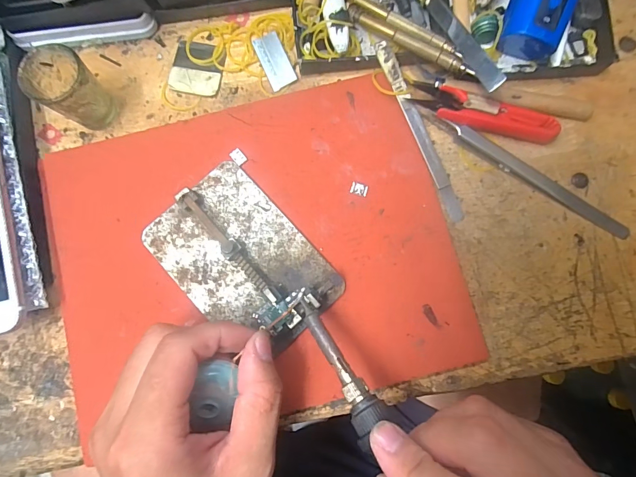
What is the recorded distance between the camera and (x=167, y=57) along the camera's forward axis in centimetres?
26.2

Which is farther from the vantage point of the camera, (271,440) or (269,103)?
(269,103)

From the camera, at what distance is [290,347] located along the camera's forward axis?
0.760 feet

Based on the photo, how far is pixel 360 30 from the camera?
25.8 cm

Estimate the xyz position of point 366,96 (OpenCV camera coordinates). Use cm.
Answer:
(3.3, -9.8, 25.1)

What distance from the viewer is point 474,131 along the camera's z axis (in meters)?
0.24

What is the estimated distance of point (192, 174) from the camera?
0.816 ft

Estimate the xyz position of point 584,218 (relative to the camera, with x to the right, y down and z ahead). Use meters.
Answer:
(0.177, -0.013, 0.244)

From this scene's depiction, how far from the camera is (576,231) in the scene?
24.3cm

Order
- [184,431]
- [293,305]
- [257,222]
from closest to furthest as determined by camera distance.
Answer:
[184,431] → [293,305] → [257,222]

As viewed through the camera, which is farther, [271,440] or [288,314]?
[288,314]

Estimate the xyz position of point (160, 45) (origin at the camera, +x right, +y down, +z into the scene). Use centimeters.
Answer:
(-11.3, -13.9, 26.3)

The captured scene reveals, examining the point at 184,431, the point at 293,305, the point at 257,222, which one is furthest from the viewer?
the point at 257,222

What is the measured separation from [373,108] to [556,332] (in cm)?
18.9

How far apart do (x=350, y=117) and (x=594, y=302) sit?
0.20 meters

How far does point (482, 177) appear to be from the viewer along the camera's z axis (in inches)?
9.83

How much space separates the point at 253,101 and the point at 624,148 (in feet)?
0.84

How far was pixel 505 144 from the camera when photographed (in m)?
0.25

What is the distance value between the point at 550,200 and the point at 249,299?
21.1 cm

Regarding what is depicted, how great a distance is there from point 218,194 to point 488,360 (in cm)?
20.5

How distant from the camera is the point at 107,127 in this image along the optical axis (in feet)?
0.84

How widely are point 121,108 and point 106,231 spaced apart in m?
0.09

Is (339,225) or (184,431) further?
(339,225)
